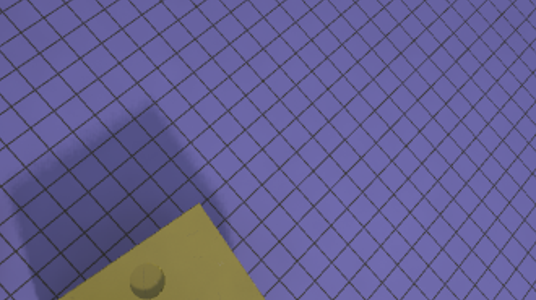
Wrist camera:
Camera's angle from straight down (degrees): 23
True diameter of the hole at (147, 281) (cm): 1.9
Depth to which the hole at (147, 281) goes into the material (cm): 0.4
